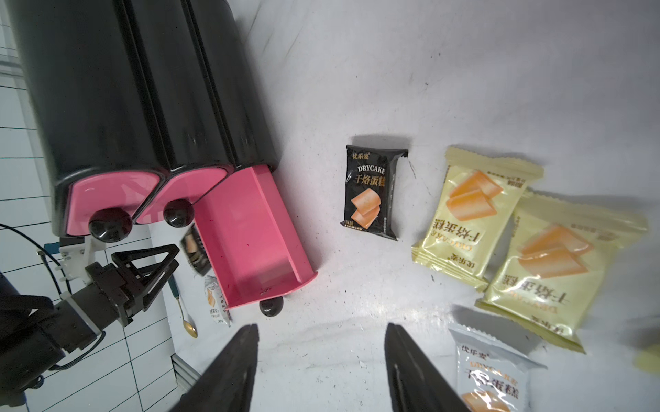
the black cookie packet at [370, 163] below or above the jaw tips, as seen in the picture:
above
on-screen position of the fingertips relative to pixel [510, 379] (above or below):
above
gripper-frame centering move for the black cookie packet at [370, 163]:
right 37 millimeters; up 32 millimeters
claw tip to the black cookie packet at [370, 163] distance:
133 millimeters
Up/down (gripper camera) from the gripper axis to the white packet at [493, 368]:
down
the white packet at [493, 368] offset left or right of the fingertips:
right 126 millimeters
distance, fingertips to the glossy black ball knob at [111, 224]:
225 millimeters
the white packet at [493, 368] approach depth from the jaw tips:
42 millimeters
